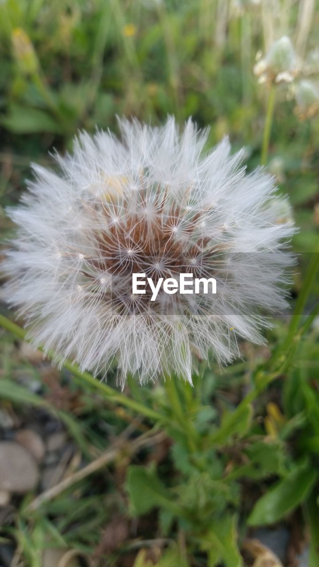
(1) how wide would u say the yellow flower at (24, 52) is
Solution: 0.8 cm
(2) Roughly how long would you say the yellow flower at (24, 52) is?
Solution: 1.8 cm
(3) Any idea how far the green leaf at (284, 496) is from the yellow flower at (24, 52)?
Solution: 18.1 cm
(4) What's the distance to the green leaf at (284, 496) from the camera position?
Solution: 21.2 cm
